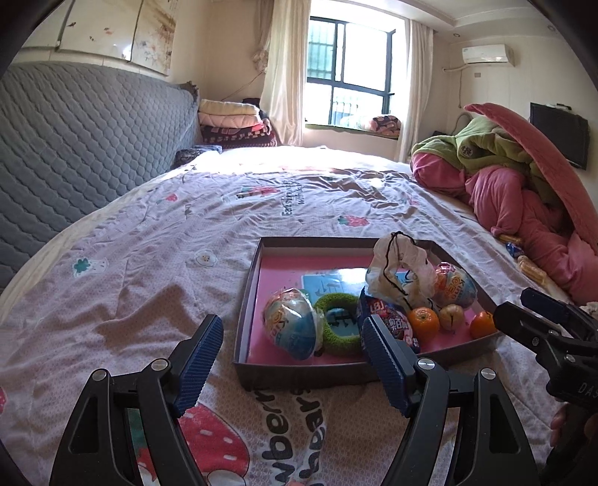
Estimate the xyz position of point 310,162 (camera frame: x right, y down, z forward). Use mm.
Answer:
(69, -432, 995)

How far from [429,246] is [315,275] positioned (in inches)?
8.64

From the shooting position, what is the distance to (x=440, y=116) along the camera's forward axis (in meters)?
2.363

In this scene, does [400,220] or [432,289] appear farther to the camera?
[400,220]

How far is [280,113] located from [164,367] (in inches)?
105.56

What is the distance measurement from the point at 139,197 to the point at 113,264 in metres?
0.358

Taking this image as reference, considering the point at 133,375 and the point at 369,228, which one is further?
the point at 369,228

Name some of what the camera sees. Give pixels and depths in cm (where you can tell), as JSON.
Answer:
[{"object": "bedspread", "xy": [141, 239], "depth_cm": 35.5}, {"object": "green ring", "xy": [338, 329]}]

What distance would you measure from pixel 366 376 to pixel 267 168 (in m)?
0.817

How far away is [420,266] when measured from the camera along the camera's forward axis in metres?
0.239

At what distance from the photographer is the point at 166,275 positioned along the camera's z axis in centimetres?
27.2

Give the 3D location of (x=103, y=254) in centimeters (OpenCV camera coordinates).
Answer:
(-33.9, -0.4, 30.4)

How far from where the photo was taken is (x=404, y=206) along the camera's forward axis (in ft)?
1.915

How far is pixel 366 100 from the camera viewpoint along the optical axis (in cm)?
288.0

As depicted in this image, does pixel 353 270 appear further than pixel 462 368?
Yes

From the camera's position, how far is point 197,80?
1698 mm

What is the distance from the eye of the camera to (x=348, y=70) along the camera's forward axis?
2604 millimetres

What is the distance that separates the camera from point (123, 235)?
0.363 m
